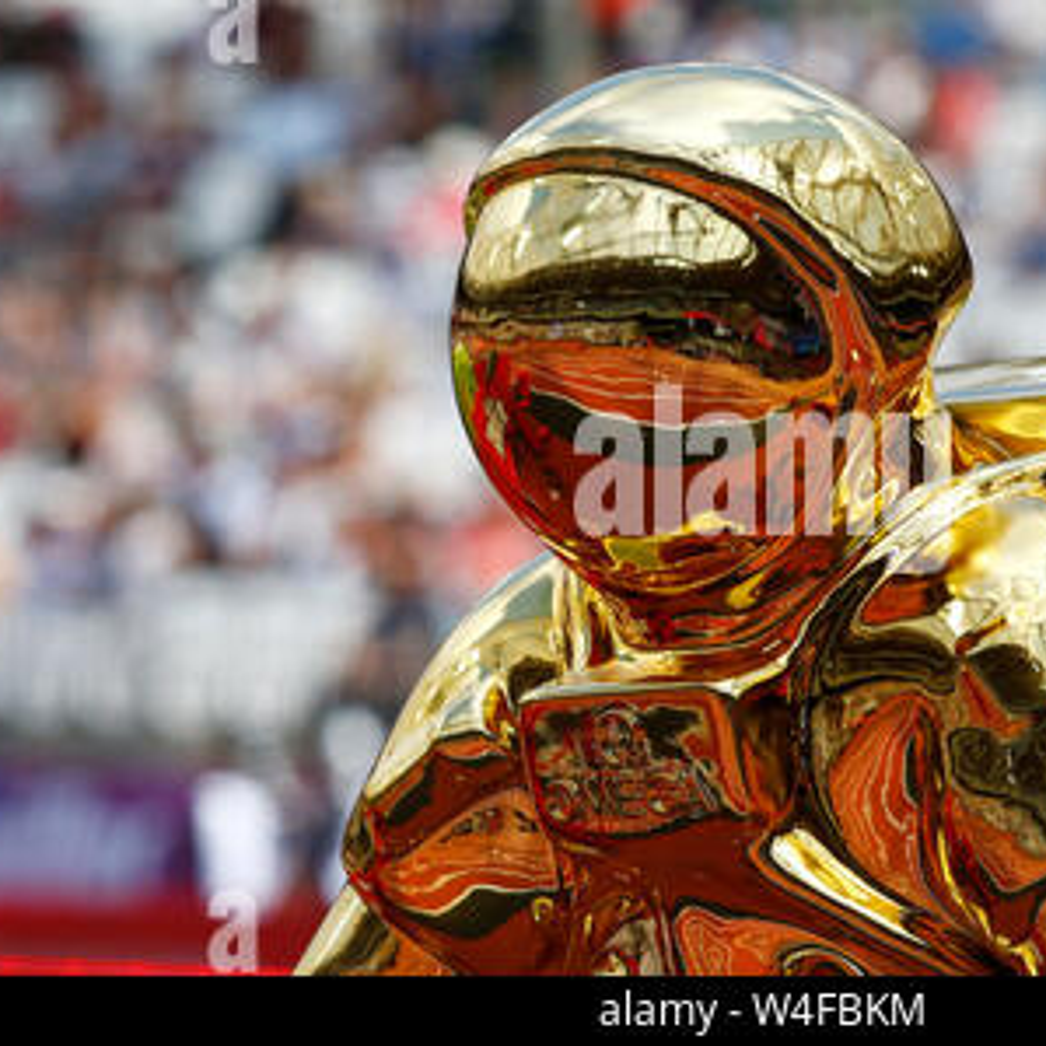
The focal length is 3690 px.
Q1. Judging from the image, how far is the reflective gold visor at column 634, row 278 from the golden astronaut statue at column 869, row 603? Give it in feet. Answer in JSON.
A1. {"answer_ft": 0.9}

